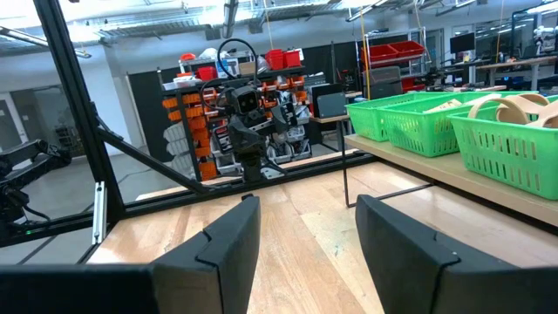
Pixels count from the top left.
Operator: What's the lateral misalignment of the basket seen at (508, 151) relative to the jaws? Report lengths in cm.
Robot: Maybe 17.3 centimeters to the right.
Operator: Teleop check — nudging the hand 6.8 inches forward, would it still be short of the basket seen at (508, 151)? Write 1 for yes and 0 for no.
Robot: 0
